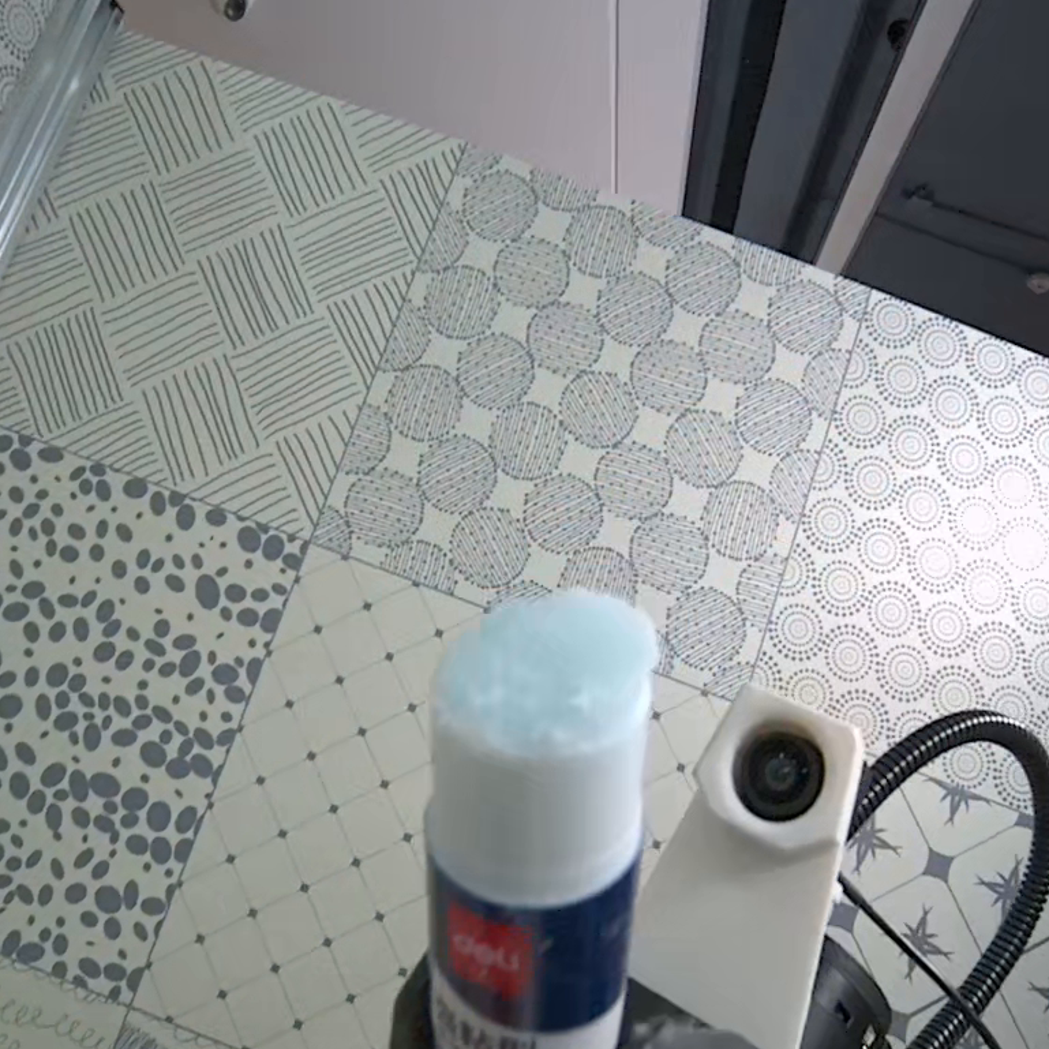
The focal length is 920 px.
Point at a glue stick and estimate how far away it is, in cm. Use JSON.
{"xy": [550, 673], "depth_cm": 9.3}
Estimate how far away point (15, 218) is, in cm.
75.6
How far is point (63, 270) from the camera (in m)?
0.759
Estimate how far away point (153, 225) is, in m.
0.764
